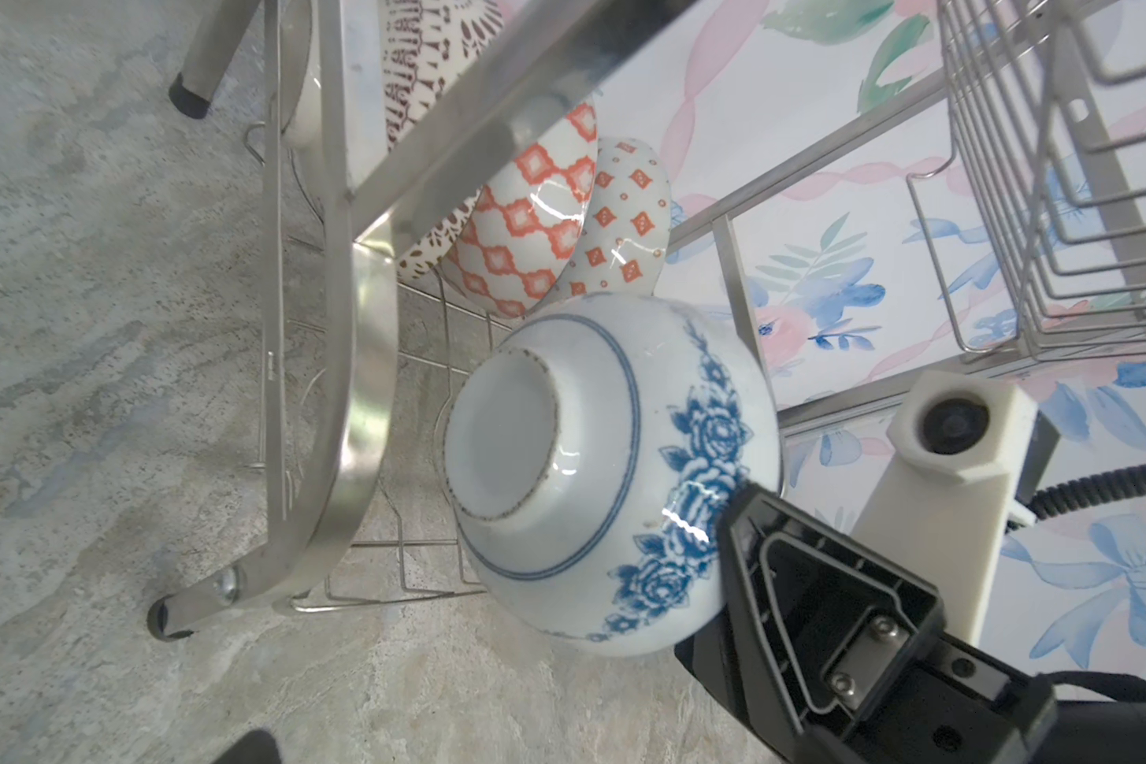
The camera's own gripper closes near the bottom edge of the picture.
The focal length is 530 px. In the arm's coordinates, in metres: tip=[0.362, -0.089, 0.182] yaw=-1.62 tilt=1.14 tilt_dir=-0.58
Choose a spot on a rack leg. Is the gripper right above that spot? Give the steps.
Rack leg: at (205, 52)
Going straight down, the gripper lands at: (192, 741)
Gap right in the image ≈ -0.070 m (as if seen from straight overhead; perspective puts the point's pixel right of the landing spot)
Gap up in the image ≈ 0.262 m
Image right, in the arm's axes = (cos(yaw), sin(yaw)) = (cos(-1.62), sin(-1.62)) = (-0.049, -0.999)
Image up, in the arm's axes = (-sin(yaw), cos(yaw)) = (0.999, -0.049)
Move = gap right · image right + gap up · image up = -0.070 · (-0.049, -0.999) + 0.262 · (0.999, -0.049) = (0.265, 0.057) m
Target = tip + move = (0.362, -0.089) + (0.265, 0.057) = (0.627, -0.032) m
Distance to move = √(0.265² + 0.057²) = 0.271 m
Lined up (within 0.02 m)? 0.271 ≥ 0.02, so no
